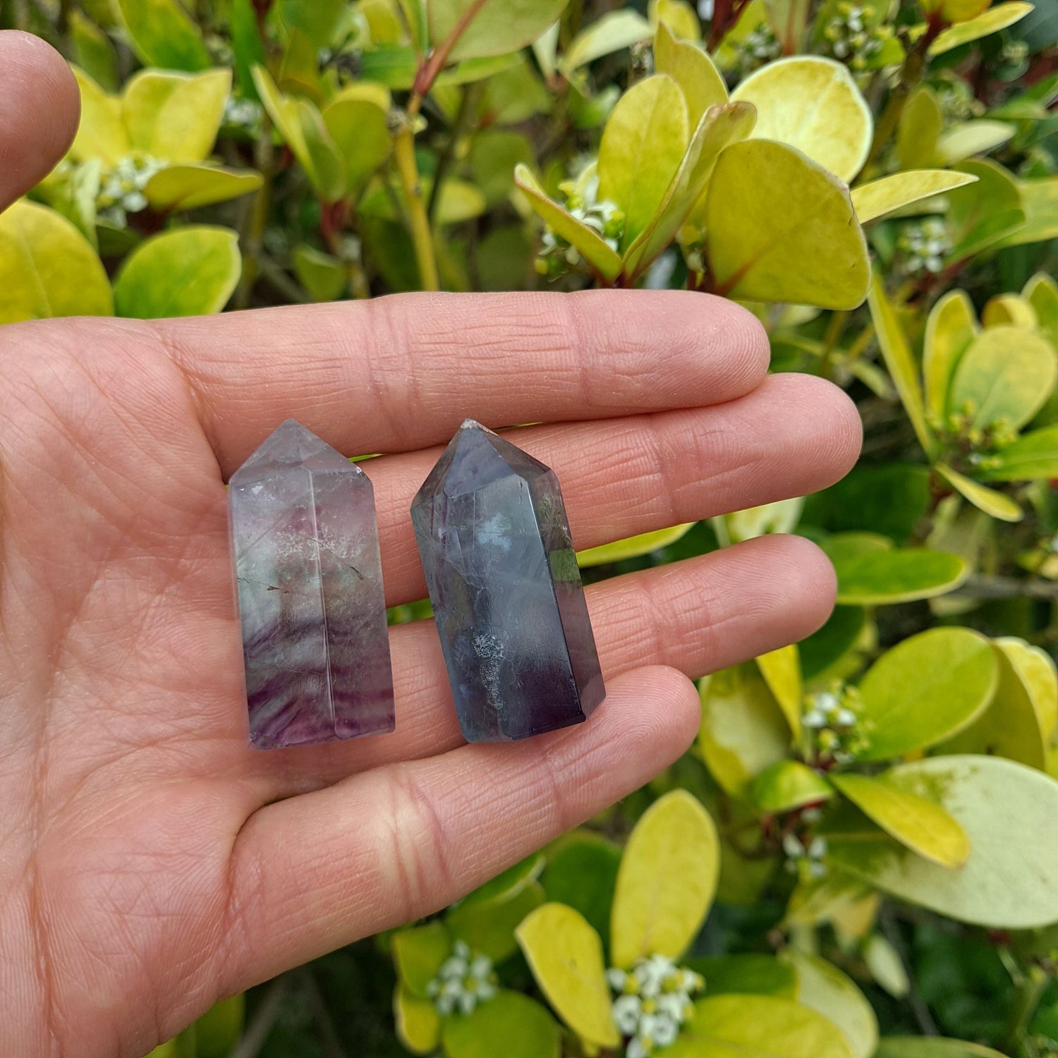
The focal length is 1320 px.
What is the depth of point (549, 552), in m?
0.275
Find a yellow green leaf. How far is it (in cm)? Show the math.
Pixel: (899, 361)
Edges: (874, 272), (931, 454)
Size in pixels = sqrt((931 - 874)^2 + (454 - 272)^2) = 191 px
Physical size ≈ 4.2 cm
Distance from the camera = focal length * physical size / size in pixels = 1320 * 4.2 / 191 = 29.0 cm
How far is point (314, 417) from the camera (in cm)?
28.8
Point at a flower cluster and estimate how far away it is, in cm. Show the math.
Pixel: (833, 726)
Edges: (831, 764), (838, 685)
Size in pixels = sqrt((838 - 831)^2 + (764 - 685)^2) = 79 px
Physical size ≈ 1.8 cm
Distance from the camera = focal length * physical size / size in pixels = 1320 * 1.8 / 79 = 30.1 cm
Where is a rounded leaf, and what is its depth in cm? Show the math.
Pixel: (664, 880)
Edges: (630, 965), (690, 795)
Size in pixels = sqrt((690 - 630)^2 + (965 - 795)^2) = 180 px
Physical size ≈ 3.8 cm
Distance from the camera = focal length * physical size / size in pixels = 1320 * 3.8 / 180 = 27.9 cm
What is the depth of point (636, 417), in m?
0.290
